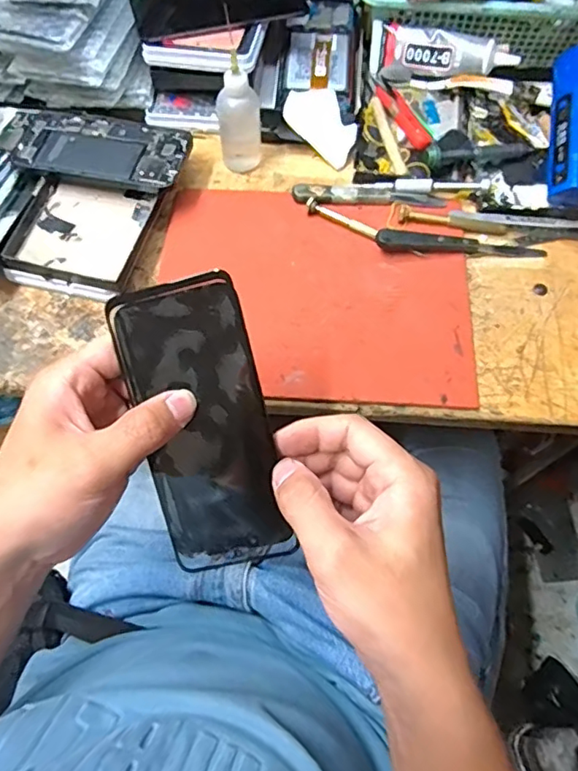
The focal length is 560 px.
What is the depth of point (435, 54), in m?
0.53
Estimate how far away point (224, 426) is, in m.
0.30
